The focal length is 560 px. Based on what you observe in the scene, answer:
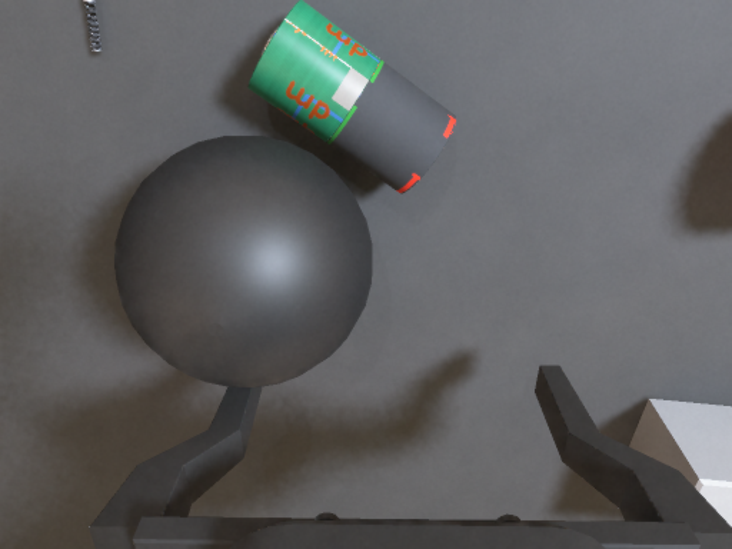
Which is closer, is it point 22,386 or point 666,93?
point 666,93

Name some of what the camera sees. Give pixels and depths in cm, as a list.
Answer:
- block [691,445]: 18.7 cm
- bolt [93,26]: 15.2 cm
- ball [243,260]: 11.8 cm
- battery [350,99]: 13.8 cm

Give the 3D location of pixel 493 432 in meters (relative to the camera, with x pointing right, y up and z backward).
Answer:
(0.050, -0.062, -0.219)

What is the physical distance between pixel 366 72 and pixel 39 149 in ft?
0.354

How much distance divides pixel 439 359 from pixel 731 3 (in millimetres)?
136

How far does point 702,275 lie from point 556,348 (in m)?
0.053

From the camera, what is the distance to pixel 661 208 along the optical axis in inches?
6.88

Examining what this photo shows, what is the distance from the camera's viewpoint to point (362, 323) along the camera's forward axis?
0.198 meters

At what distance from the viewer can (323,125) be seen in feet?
0.469

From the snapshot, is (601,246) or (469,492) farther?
(469,492)

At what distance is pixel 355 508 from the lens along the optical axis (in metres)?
0.242

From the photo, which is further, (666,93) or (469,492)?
(469,492)

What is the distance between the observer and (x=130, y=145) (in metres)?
0.172

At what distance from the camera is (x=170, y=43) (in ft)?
0.517

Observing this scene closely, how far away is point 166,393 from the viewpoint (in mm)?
216

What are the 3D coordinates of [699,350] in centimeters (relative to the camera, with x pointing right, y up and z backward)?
(11.9, -2.7, -19.8)

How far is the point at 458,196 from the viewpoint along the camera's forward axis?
0.175 m

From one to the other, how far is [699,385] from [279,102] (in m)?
0.179
